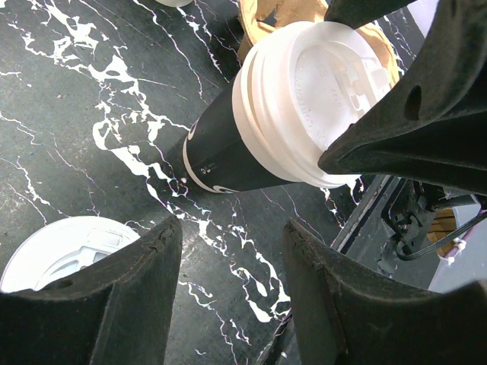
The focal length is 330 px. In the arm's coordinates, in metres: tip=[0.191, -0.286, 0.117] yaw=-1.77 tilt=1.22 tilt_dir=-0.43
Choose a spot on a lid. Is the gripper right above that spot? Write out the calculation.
Lid: pixel (74, 241)
Going straight down, the gripper lands at: (153, 243)
Gap right in the image: about -0.053 m
Gap up in the image: about -0.004 m
Image right, in the arm's axes = (cos(yaw), sin(yaw)) = (cos(-1.77), sin(-1.77)) = (-0.198, -0.980)
Image up, in the arm's axes = (-sin(yaw), cos(yaw)) = (0.980, -0.198)
Move = gap right * image right + gap up * image up = -0.053 * (-0.198, -0.980) + (-0.004) * (0.980, -0.198) = (0.007, 0.053) m
Target = tip + move = (0.191, -0.286) + (0.007, 0.053) = (0.198, -0.233) m
Distance to move = sqrt(0.007^2 + 0.053^2) = 0.053 m
Lined up (within 0.02 m)? 0.053 >= 0.02, so no
